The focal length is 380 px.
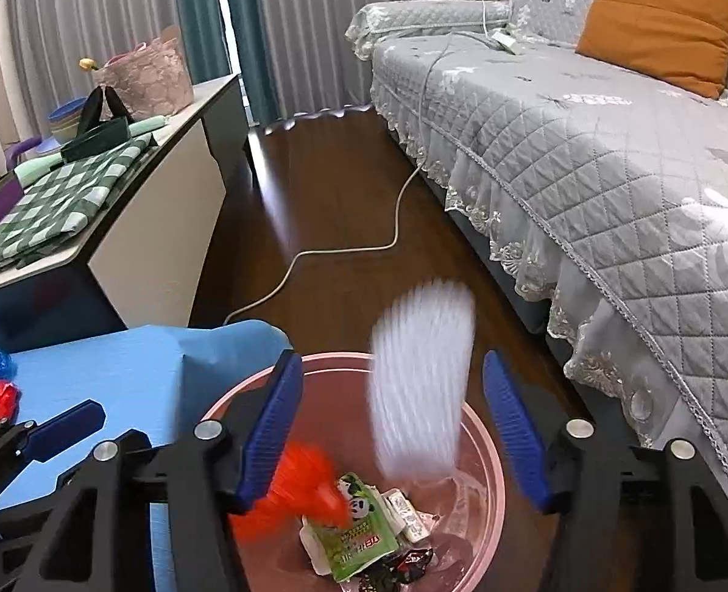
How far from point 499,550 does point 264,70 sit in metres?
2.13

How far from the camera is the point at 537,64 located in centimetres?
63.6

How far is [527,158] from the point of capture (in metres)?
0.43

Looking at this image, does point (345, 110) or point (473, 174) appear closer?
point (473, 174)

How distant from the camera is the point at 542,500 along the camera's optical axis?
0.06 m

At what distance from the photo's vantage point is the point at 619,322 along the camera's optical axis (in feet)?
1.06

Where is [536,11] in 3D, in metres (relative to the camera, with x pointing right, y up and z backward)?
(0.673, 1.129, -1.053)

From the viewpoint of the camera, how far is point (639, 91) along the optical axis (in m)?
0.45

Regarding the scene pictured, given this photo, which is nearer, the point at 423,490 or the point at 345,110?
the point at 423,490

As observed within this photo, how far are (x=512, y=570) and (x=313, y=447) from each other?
1.026 feet

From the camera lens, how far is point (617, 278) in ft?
1.02

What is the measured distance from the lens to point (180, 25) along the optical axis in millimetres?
1417

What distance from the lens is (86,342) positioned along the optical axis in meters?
0.33

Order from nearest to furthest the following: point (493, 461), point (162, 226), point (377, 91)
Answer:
point (493, 461) < point (162, 226) < point (377, 91)

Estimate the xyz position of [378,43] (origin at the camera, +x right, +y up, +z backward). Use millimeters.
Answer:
(39, 978, -1220)

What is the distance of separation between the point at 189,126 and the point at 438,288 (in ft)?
2.01

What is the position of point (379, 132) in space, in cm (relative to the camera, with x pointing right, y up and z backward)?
(6.1, 72.9, -156.5)

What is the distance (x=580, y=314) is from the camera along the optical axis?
40.1cm

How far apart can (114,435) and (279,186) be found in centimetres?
114.4

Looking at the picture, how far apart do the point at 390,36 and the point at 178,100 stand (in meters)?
0.97

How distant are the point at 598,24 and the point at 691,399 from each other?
1.01m

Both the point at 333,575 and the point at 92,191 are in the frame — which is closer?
the point at 92,191

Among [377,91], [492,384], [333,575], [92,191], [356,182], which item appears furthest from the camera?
[377,91]
